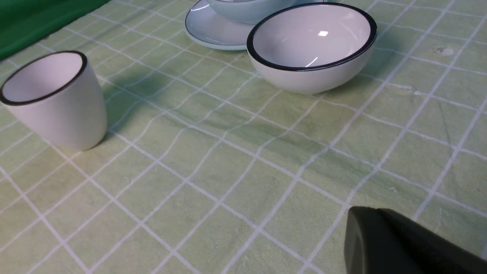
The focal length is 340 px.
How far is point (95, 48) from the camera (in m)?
0.470
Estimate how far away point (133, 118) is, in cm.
35.0
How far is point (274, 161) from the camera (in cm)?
27.7
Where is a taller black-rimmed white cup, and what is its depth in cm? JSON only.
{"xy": [51, 95], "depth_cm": 26.8}
